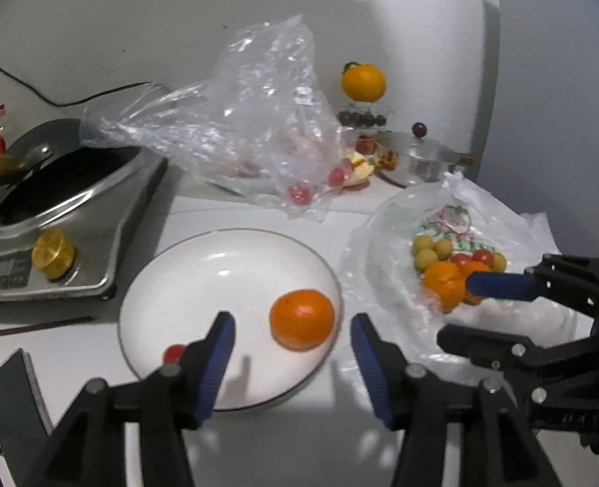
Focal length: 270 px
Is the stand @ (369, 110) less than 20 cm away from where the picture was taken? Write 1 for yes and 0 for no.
0
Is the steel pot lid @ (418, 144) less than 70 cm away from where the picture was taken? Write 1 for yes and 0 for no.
1
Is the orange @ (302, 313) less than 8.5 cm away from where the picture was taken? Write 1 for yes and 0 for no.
0
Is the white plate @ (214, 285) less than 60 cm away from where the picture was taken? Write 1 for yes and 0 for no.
1
